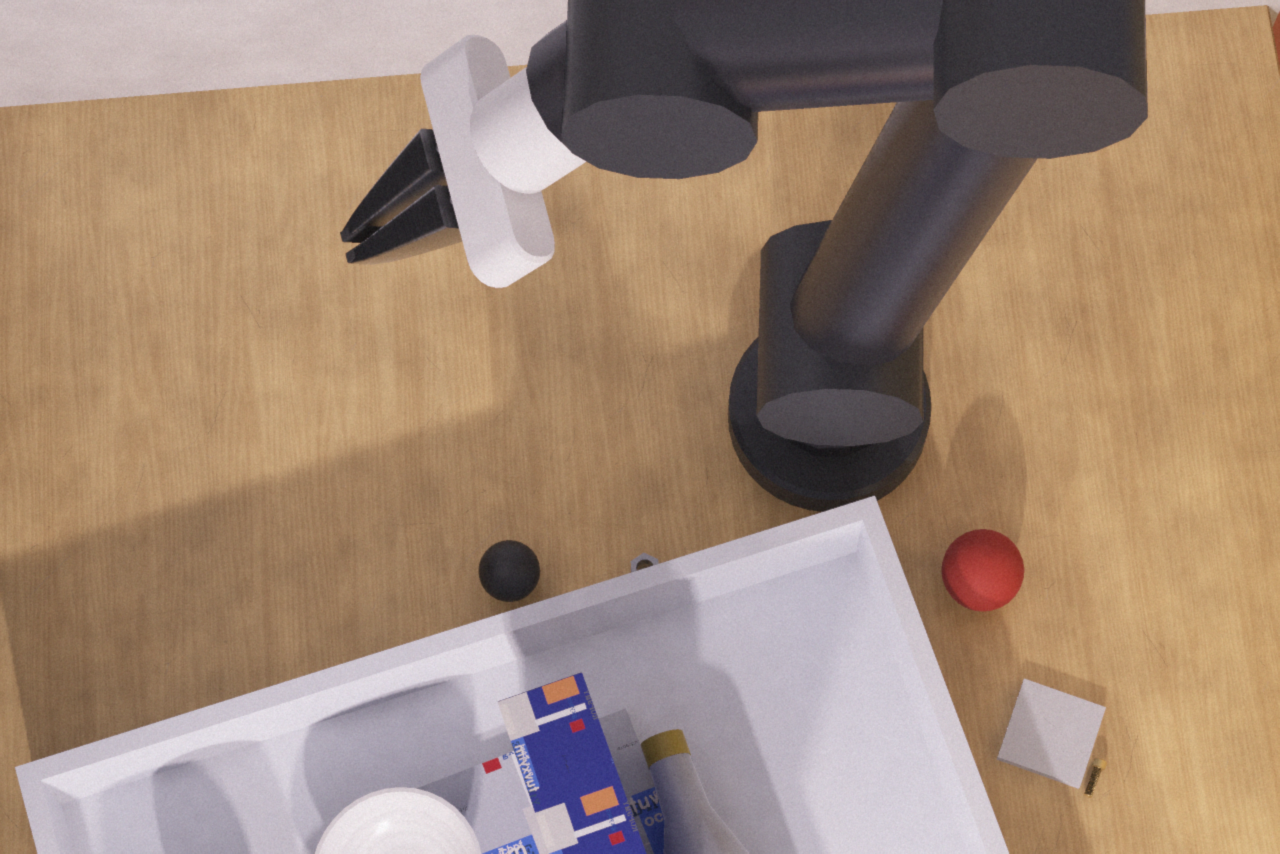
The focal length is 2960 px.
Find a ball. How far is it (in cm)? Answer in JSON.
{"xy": [509, 571], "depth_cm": 202.5}
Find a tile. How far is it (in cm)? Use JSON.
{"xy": [1051, 733], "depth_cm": 202.0}
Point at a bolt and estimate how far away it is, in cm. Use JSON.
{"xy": [1094, 776], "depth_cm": 201.0}
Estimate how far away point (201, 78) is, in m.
2.178
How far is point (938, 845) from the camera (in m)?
1.998
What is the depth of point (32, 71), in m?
2.145
